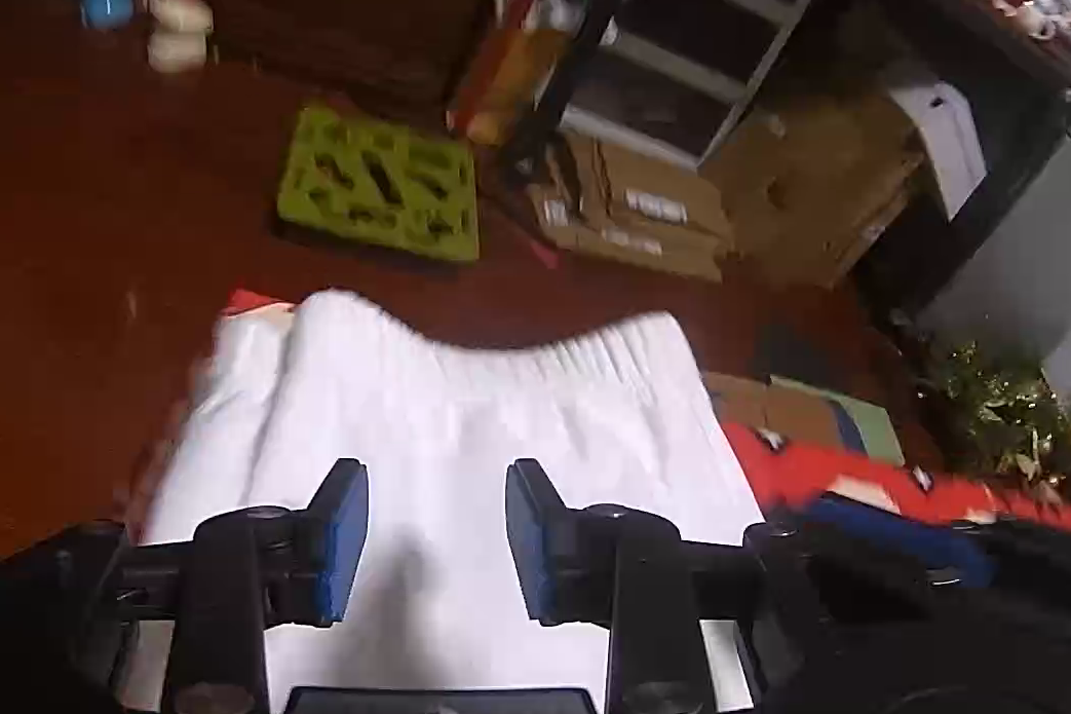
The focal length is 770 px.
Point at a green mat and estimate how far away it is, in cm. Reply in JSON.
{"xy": [381, 187], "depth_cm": 113.4}
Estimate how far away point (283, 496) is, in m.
0.192
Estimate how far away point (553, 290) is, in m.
1.206
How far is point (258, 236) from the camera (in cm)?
106.8
